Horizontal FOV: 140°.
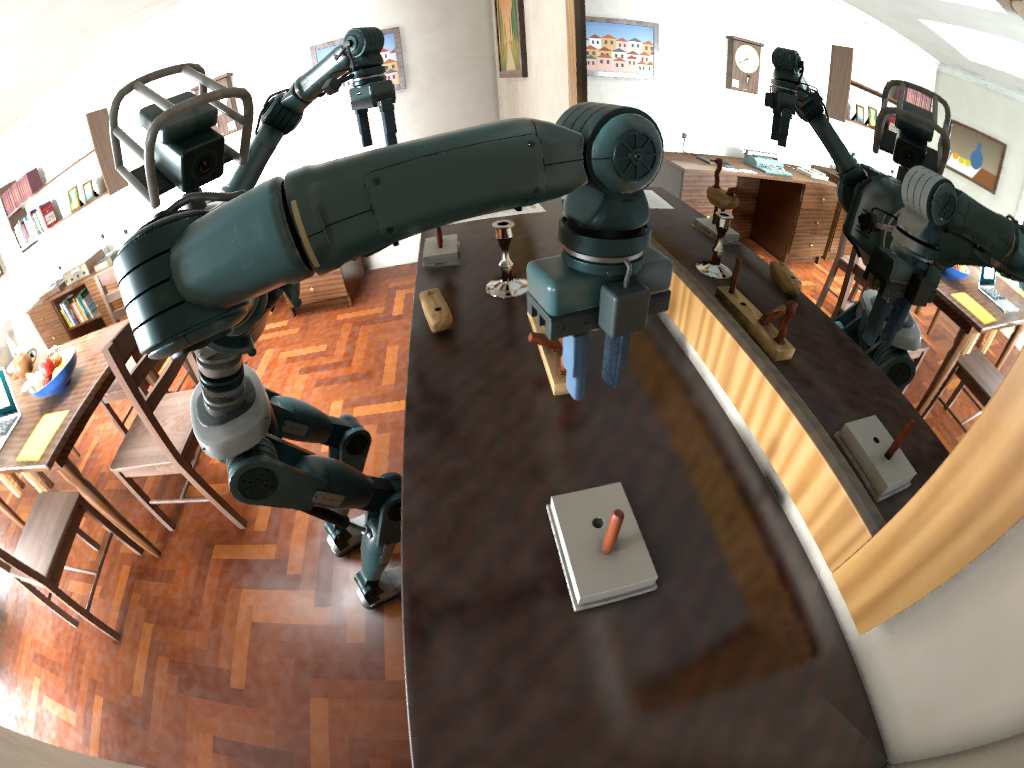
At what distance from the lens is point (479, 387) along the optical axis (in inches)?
24.45

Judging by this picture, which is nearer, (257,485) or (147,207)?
(257,485)

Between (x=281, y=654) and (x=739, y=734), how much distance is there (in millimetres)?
1405

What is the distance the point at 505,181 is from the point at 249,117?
56.5 centimetres

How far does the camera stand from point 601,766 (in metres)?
0.25

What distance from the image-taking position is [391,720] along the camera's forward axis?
0.92 m

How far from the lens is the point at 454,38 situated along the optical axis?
2031 mm

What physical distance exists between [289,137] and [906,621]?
3.39 meters

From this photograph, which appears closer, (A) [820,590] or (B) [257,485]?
(A) [820,590]

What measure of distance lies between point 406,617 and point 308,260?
1.142 ft

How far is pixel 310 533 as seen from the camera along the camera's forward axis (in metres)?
1.42

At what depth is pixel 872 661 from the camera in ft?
0.80

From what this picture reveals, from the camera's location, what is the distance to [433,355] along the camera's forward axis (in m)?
0.69

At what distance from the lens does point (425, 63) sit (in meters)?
2.12

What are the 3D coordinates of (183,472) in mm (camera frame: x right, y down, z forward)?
(-1180, 318, 1157)

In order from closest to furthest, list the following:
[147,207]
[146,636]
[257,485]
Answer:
[257,485], [146,636], [147,207]

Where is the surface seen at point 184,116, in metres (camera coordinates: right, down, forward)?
(-0.485, -0.396, 0.393)

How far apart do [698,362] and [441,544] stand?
469 millimetres

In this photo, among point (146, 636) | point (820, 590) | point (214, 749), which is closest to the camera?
point (820, 590)

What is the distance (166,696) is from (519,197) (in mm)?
1888

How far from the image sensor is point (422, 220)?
218 mm

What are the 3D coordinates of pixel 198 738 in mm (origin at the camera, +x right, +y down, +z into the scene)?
(-1066, 1205, 758)
